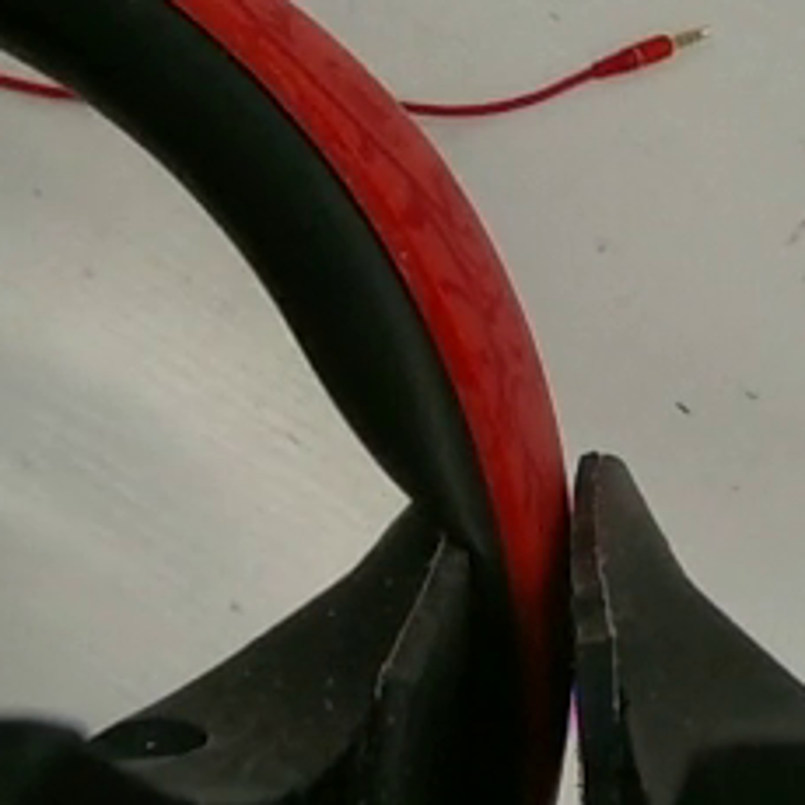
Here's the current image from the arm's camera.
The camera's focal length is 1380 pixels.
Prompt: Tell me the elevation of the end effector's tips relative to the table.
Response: 9 inches

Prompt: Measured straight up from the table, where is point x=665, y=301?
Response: 0 inches

